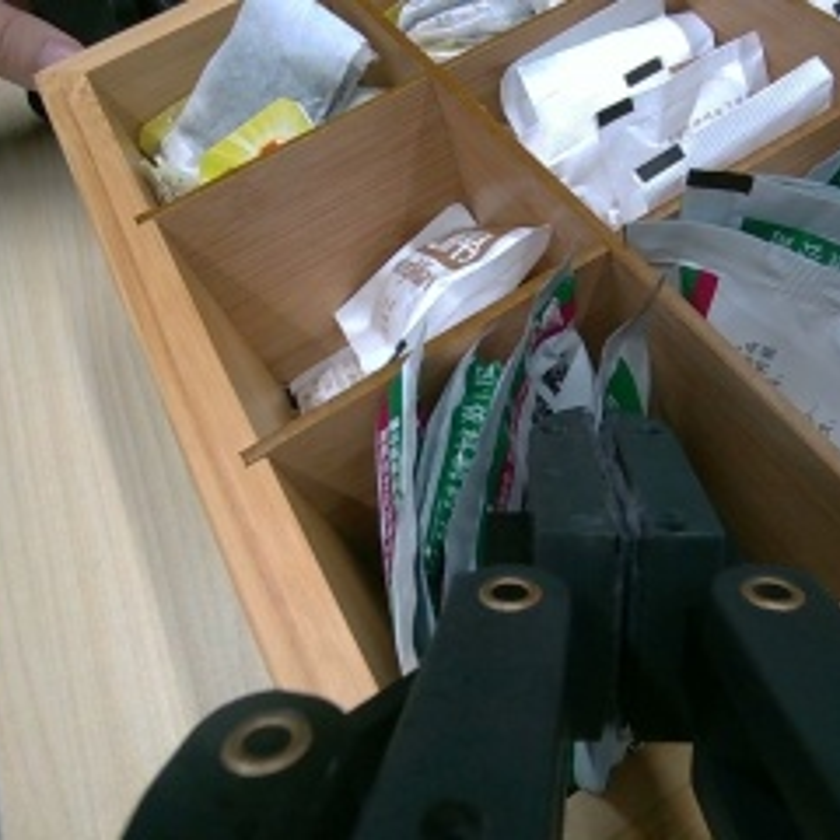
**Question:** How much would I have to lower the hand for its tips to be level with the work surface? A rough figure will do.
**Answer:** 0.07 meters

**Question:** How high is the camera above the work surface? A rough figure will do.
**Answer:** 0.17 meters

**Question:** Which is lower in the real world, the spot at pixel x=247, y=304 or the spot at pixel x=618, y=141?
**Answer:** The spot at pixel x=247, y=304

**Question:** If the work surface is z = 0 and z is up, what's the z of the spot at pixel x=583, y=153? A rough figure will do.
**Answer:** 0.06 meters

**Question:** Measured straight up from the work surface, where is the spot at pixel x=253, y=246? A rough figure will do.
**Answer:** 0.06 meters

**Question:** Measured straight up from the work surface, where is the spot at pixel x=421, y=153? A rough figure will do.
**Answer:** 0.06 meters

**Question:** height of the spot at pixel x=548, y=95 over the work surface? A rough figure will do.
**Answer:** 0.06 meters

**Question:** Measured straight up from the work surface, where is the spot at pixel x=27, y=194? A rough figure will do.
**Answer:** 0.00 meters

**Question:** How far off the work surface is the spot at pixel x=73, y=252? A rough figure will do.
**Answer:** 0.00 meters

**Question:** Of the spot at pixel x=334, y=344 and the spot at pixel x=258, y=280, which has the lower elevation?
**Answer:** The spot at pixel x=334, y=344

